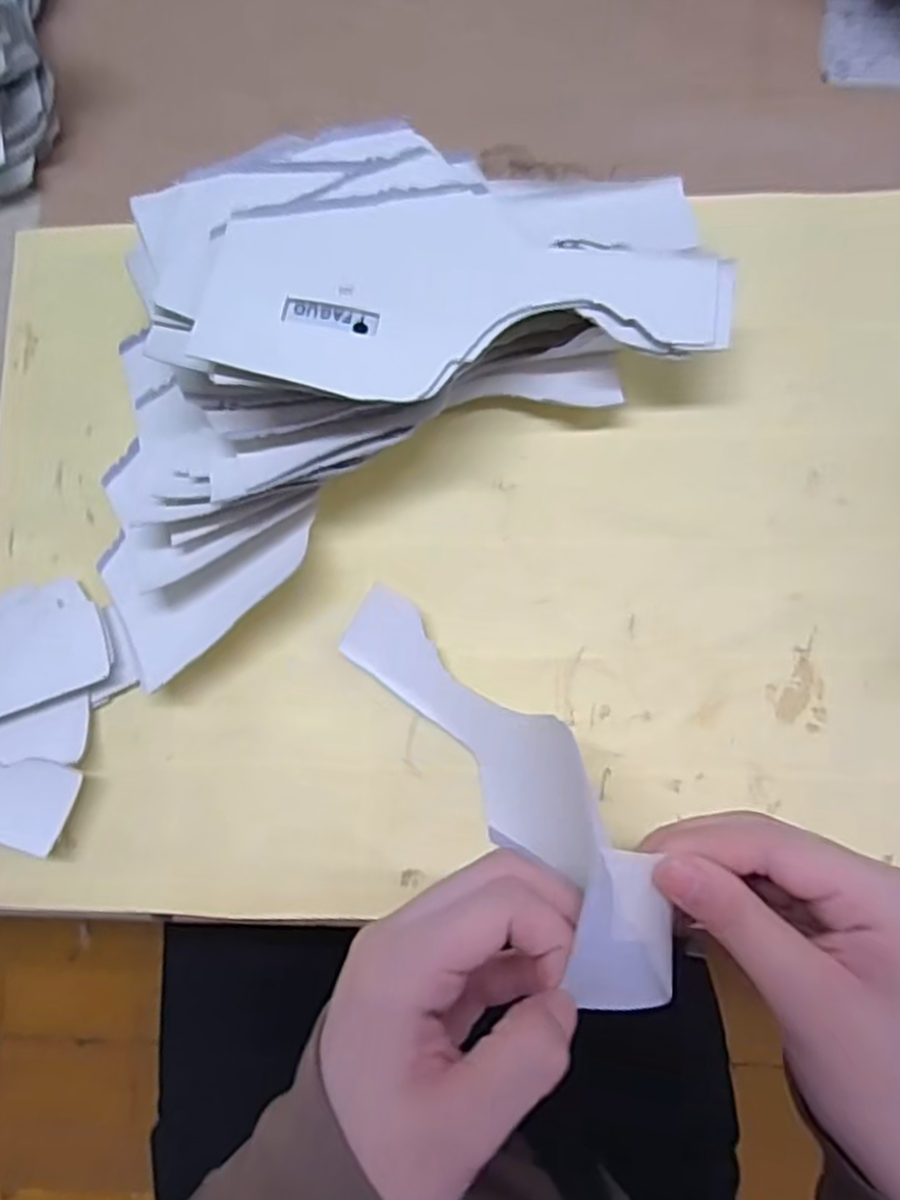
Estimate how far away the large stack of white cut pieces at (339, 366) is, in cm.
30.7
